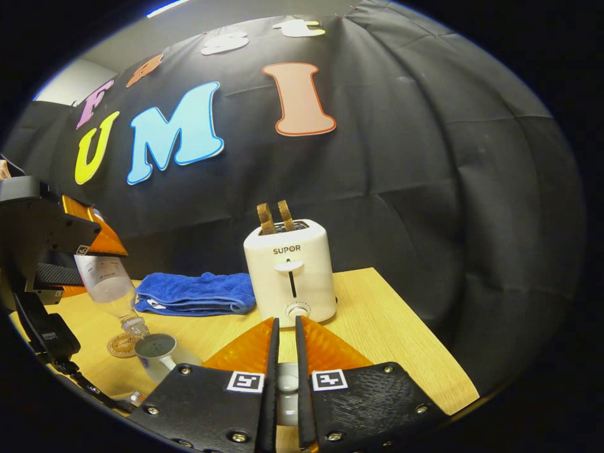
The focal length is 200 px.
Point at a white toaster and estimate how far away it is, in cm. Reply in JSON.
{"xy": [287, 257], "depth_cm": 25.7}
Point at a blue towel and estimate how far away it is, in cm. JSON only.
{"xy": [209, 294], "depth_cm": 37.0}
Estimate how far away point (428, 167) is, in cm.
40.6
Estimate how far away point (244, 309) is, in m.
0.337
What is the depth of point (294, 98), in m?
0.431
